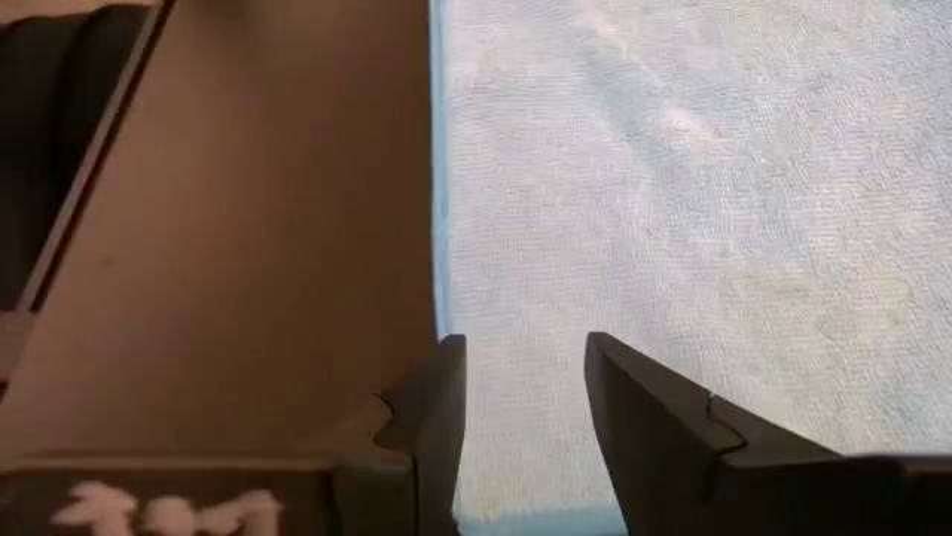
### Horizontal position check: is the white label at pixel (104, 508) right or left of the cloth at pixel (695, 146) in the image?
left

### With respect to the picture, does the cloth at pixel (695, 146) head down or up to reach the white label at pixel (104, 508)?
down

### The cloth at pixel (695, 146) is fixed. To meet it, should the white label at pixel (104, 508) go farther from the camera or closer to the camera? Reply with one of those two words.
farther

